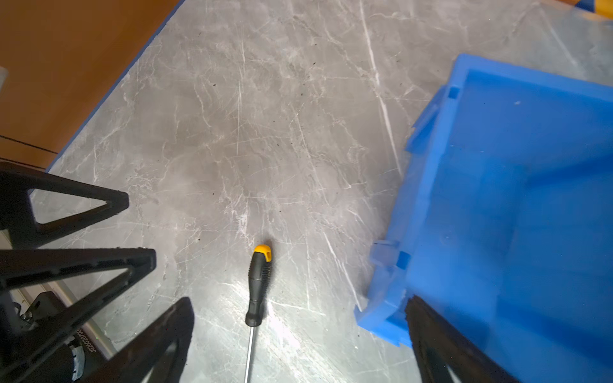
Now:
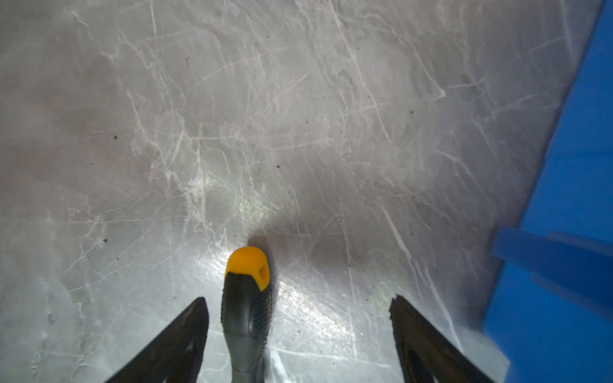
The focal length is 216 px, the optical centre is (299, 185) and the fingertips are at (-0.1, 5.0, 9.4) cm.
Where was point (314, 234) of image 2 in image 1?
[293, 243]
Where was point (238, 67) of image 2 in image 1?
[268, 170]
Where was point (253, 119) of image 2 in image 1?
[272, 191]
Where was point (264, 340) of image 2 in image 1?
[265, 294]
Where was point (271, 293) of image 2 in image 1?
[271, 271]
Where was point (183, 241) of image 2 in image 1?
[234, 242]
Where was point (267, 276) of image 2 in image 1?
[270, 257]
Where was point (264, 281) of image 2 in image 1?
[269, 258]
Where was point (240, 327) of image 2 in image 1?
[255, 275]
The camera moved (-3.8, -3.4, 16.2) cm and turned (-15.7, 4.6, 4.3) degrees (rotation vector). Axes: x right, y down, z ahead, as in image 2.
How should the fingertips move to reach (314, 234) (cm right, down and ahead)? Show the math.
In image 1: (293, 243)
Lens distortion: small, but non-square pixels can throw off triangulation
Depth by eye: about 12.8 cm
Right of the camera: about 0.8 cm
Down from the camera: about 2.7 cm
From the fingertips = (right, down, depth) - fingertips = (0.8, 2.7, 12.8) - (-0.1, 5.0, 9.4) = (0.9, -2.3, 3.4) cm
Is that point where the fingertips would close? no
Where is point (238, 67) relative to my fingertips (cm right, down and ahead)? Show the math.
In image 1: (268, 170)
Lens distortion: small, but non-square pixels can throw off triangulation
Depth by eye: about 12.6 cm
Right of the camera: about -3.6 cm
Down from the camera: about -6.4 cm
From the fingertips = (right, down, depth) - fingertips = (-3.6, -6.4, 12.6) - (-0.1, 5.0, 9.4) = (-3.5, -11.4, 3.2) cm
Is that point where the fingertips would close? no
